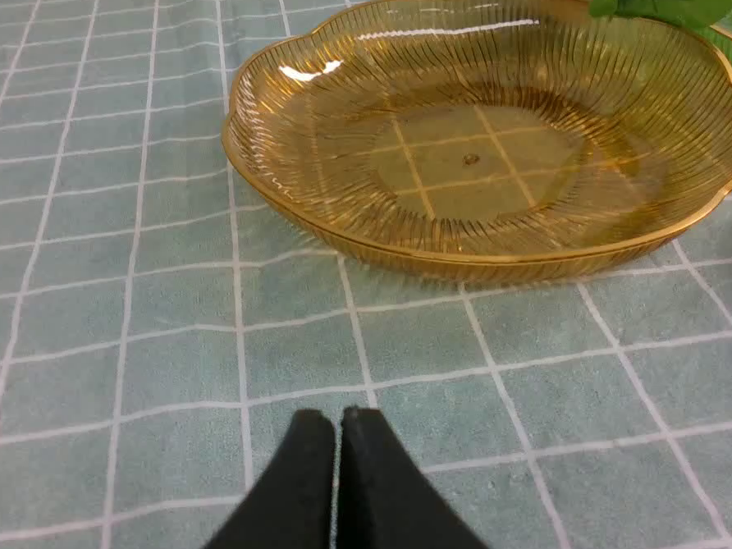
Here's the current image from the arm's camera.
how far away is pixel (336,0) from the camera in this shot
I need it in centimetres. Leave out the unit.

55.5

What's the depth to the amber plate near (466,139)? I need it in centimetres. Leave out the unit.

40.3

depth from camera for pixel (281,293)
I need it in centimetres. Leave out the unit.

31.8

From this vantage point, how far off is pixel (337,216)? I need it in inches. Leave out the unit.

14.0

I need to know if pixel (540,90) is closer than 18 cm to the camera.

nope

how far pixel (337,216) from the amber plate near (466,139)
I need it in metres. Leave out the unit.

0.094

